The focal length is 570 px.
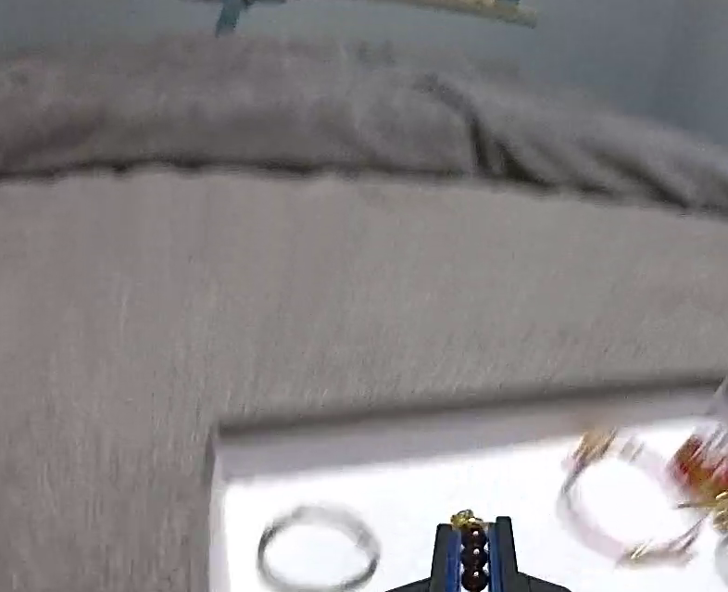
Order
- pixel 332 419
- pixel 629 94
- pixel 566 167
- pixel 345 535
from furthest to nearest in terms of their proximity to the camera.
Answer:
pixel 629 94 → pixel 566 167 → pixel 332 419 → pixel 345 535

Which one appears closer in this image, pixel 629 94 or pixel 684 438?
pixel 684 438

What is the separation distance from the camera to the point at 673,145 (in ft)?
2.603

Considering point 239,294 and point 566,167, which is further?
point 566,167

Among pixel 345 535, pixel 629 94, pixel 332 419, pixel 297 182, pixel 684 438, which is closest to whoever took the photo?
pixel 345 535

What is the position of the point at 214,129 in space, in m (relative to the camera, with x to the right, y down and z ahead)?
(-0.195, -0.216, 0.696)

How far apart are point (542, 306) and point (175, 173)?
1.544 feet

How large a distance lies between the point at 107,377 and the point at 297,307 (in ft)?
0.465

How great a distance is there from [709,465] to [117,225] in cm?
52.7

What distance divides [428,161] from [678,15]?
2259 millimetres

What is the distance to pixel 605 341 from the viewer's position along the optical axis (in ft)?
1.265

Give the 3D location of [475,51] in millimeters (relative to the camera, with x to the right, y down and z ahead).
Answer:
(411, -1027, 2189)

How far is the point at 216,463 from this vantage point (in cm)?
23.3

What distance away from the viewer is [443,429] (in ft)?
0.854

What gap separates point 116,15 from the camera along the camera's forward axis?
1850 millimetres

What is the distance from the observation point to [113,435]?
0.875 ft

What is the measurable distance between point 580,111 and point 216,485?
795 millimetres

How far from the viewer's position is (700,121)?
2.022m

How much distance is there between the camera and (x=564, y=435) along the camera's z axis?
0.275m

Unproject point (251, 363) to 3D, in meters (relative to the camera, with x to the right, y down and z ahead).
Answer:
(-0.067, 0.038, 0.332)

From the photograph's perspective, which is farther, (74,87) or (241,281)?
(74,87)

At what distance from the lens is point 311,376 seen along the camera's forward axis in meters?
0.324

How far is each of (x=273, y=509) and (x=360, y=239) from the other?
0.325 meters
